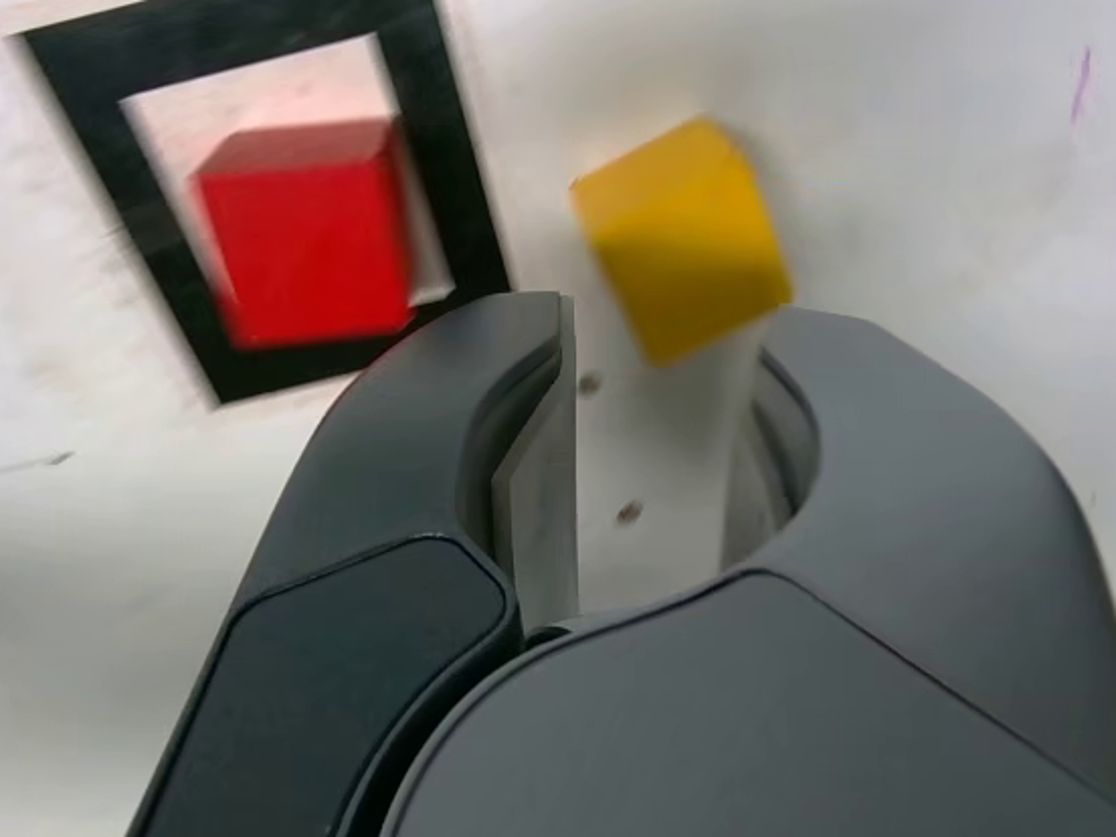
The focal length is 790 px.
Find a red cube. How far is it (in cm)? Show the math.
Position in the image: (302, 203)
Opposite edges: (214, 242), (405, 224)
Span in pixels = √((405 - 214)² + (242 - 224)²) = 192 px
True span ≈ 4.0 cm
Depth = focal length · true span / span in pixels = 790 · 4.0 / 192 = 16.5 cm
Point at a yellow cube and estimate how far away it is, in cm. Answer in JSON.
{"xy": [676, 219], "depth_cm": 16.5}
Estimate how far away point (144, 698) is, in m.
0.30
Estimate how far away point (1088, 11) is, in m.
0.19
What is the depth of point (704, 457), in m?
0.26
